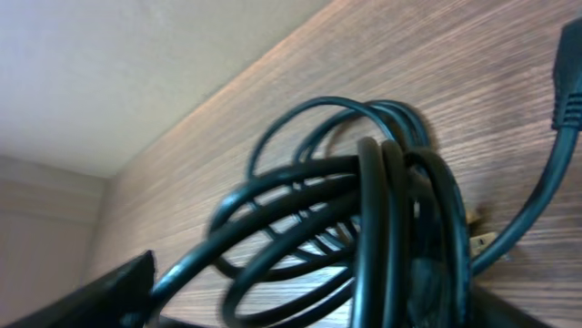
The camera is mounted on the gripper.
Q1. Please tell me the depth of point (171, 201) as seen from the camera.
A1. 15.6in

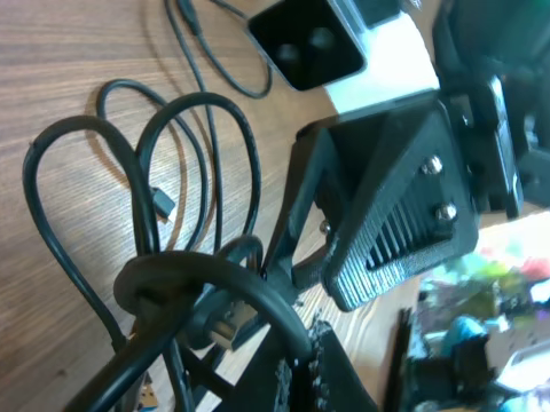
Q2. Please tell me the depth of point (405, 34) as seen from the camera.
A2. 6.1in

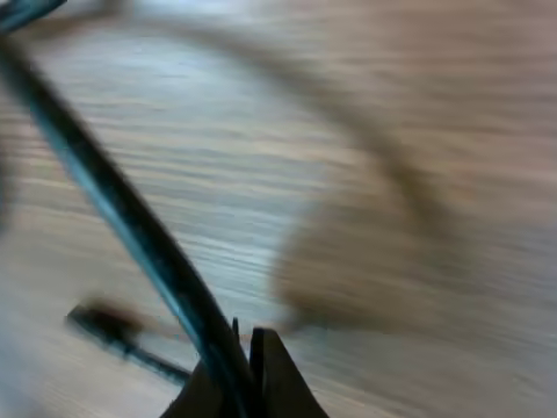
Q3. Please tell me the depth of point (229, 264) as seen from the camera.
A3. 4.1in

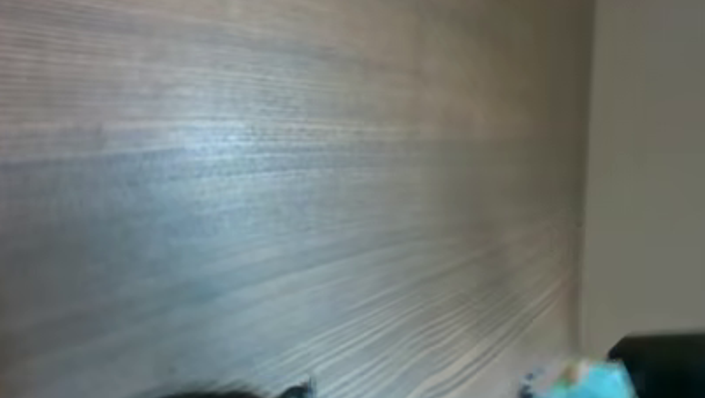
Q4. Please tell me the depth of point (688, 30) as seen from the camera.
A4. 32.2in

